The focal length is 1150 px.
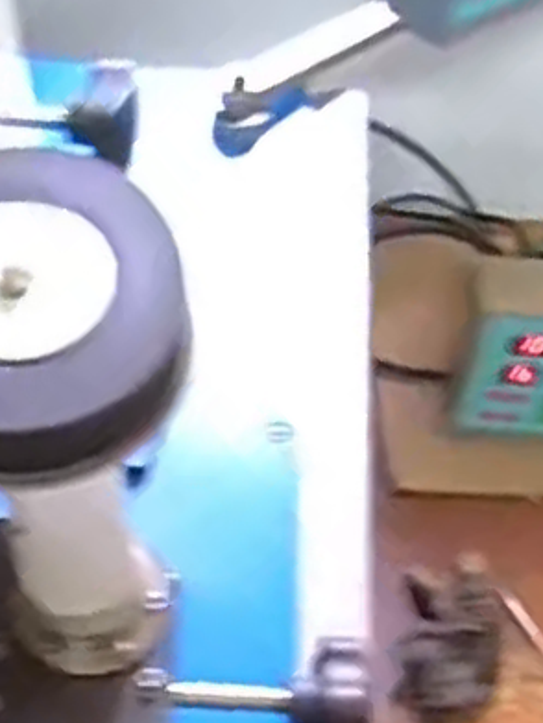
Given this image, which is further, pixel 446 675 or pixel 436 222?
pixel 436 222

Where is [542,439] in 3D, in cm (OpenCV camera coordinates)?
(21.9, 6.5, 94.9)

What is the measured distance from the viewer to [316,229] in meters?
0.768

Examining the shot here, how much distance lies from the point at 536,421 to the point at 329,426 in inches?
11.64

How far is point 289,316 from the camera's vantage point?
2.375ft

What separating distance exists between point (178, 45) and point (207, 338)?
0.373 m

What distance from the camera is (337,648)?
548 millimetres

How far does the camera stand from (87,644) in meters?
0.517

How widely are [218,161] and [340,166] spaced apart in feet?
0.288

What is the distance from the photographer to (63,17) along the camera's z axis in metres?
0.955

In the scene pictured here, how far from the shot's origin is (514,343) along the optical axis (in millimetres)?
865

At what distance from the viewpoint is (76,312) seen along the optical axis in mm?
441

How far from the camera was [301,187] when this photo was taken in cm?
78.5

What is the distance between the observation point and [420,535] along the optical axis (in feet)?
2.960

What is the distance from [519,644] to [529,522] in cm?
11.4

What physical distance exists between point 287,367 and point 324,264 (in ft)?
0.284

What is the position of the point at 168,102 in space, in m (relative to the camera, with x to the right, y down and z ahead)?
(-0.067, -0.166, 0.763)

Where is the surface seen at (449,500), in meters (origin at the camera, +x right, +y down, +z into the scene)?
(0.140, 0.111, 0.915)

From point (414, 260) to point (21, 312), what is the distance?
59.3cm
